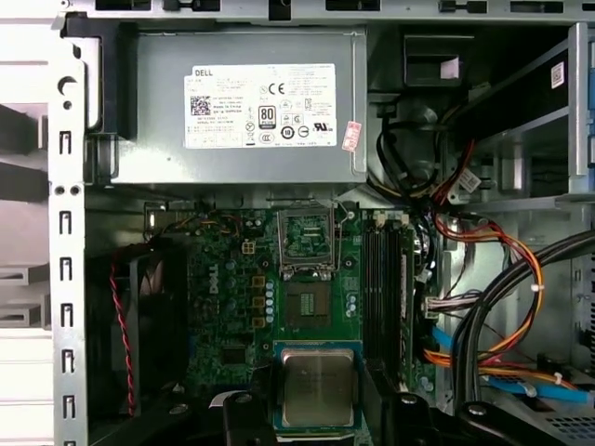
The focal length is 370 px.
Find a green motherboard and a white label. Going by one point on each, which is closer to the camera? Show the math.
Green motherboard: pixel (223, 308), depth ~ 33.1 cm
White label: pixel (251, 111), depth ~ 18.8 cm
Depths: 18.8 < 33.1
Answer: white label
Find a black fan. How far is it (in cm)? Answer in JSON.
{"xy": [139, 317], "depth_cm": 19.1}
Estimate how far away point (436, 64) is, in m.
0.195
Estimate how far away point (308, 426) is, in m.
0.153
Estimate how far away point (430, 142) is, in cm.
34.2
